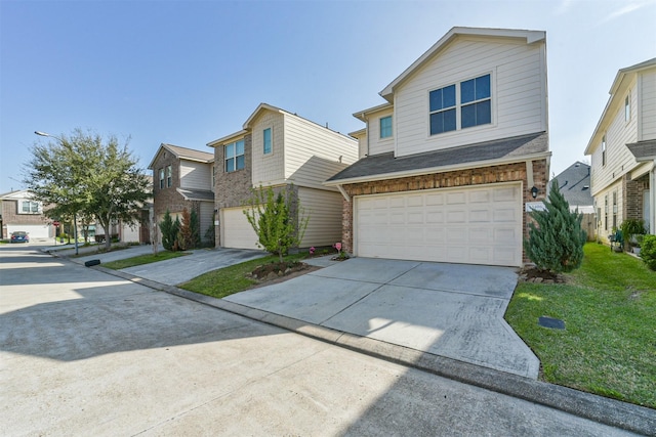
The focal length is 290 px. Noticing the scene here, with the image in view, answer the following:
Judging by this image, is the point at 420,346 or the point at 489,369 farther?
the point at 420,346

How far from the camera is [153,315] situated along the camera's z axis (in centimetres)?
568

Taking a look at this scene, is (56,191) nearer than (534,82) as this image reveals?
No

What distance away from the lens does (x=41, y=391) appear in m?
2.99

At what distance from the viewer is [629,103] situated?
10.6 meters

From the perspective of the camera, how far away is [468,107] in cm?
945

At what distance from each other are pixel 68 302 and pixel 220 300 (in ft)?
11.6

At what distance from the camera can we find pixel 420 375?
3312mm

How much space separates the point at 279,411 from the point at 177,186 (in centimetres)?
1895

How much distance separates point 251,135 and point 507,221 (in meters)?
11.7

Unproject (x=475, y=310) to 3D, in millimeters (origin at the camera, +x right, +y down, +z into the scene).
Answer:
(2580, 1618, 5000)

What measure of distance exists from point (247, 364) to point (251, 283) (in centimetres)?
458

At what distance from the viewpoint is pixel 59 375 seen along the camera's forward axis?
3.33 m

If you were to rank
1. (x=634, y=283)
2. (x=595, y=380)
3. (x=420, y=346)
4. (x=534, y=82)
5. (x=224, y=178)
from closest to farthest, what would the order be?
(x=595, y=380)
(x=420, y=346)
(x=634, y=283)
(x=534, y=82)
(x=224, y=178)

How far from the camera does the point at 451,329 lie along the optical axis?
14.3 feet

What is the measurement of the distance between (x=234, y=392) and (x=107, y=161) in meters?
20.8

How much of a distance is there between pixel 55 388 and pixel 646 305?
8479mm

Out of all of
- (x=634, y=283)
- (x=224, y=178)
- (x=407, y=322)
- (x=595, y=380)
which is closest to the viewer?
(x=595, y=380)

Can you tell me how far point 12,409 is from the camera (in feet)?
8.83

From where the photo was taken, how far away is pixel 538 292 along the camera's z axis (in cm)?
570

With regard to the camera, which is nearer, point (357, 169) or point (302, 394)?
point (302, 394)

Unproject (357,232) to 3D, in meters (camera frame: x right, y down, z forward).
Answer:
(1.12, 0.55, 10.95)

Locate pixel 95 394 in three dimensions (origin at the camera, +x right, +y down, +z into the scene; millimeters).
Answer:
(-2383, 1810, 2926)
